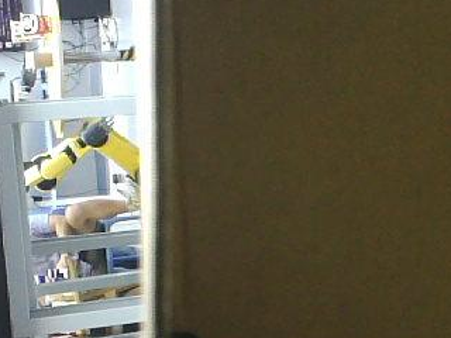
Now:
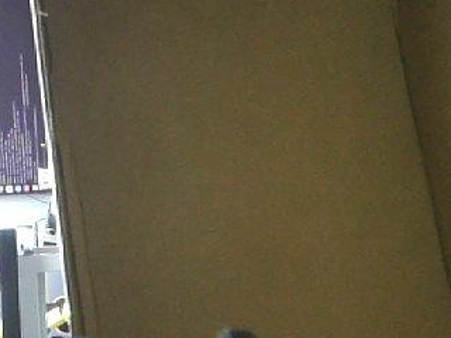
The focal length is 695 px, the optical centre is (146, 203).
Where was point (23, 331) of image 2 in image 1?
[0, 186]
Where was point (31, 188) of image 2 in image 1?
[4, 44]
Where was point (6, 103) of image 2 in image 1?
out of view
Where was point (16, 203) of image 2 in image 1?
out of view
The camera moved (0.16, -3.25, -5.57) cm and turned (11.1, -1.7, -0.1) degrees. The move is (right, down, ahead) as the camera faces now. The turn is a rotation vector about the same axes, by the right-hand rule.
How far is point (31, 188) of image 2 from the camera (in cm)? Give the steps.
Match in image 1: (4, 44)
Lens distortion: small
Corrected for the turn = (4, 44) rotated by (-11.1, 1.7, 0.1) degrees = (29, 182)
Shift in y = 182 − 188 = -6 px, too small to triangulate
Depth ≈ 486.7 cm
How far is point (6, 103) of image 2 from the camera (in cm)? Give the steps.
Match in image 1: out of view, so can't triangulate
Depth ≈ 473.2 cm
